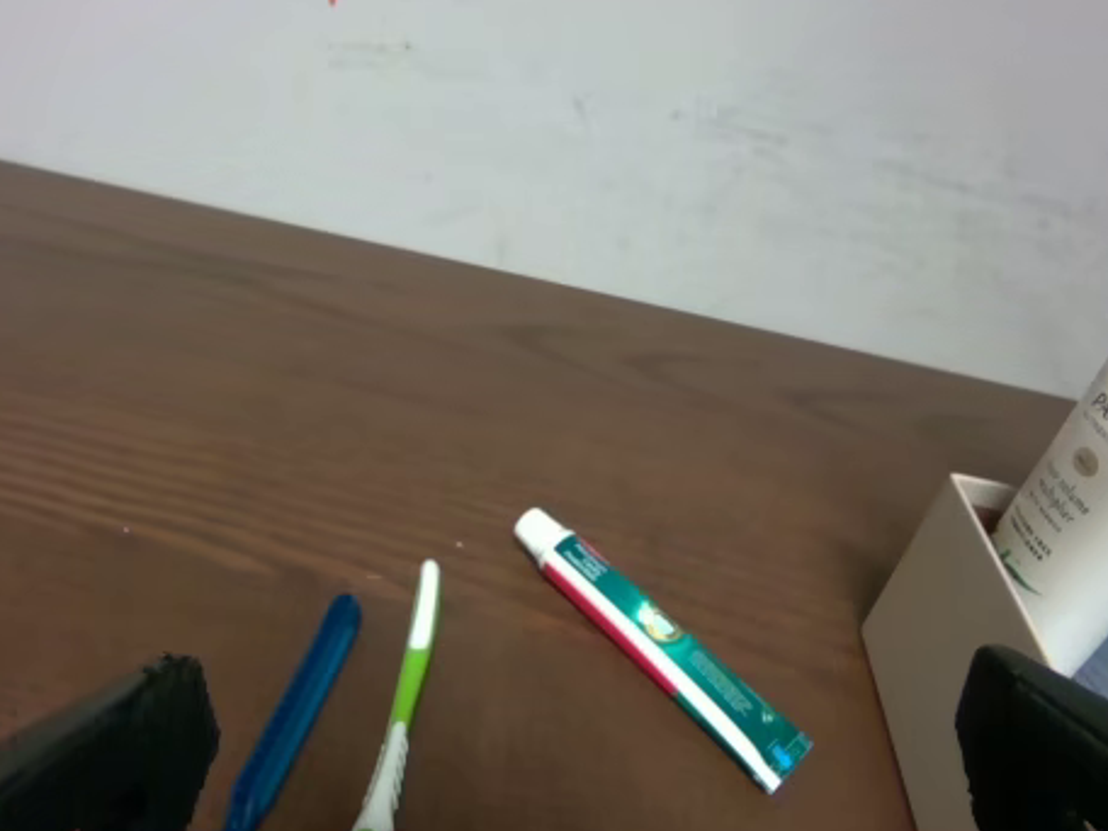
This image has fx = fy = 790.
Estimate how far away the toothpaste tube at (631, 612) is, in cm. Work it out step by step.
True size ≈ 14.4 cm
Opposite edges: (528, 511), (790, 767)
Size in the image = √((790 − 528)² + (767 − 511)²) = 366 px
Depth = focal length × true size ÷ size in the image = 790 × 14.4 ÷ 366 = 31.1 cm
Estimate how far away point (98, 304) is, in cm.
45.4
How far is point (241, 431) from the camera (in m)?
0.386
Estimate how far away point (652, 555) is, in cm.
37.2
